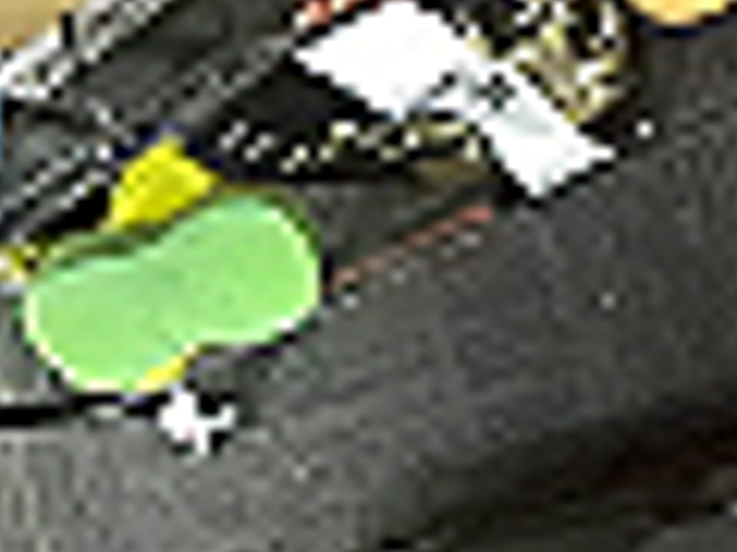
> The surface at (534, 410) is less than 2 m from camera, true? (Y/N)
Y
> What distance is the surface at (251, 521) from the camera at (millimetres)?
1258 mm, roughly.
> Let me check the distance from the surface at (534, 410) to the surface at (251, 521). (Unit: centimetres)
Straight line: 40.9 cm.
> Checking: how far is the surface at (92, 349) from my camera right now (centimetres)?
About 88.9 cm.
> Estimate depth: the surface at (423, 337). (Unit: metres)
1.104 m from the camera.
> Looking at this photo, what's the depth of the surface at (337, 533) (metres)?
I'd say 1.175 m.
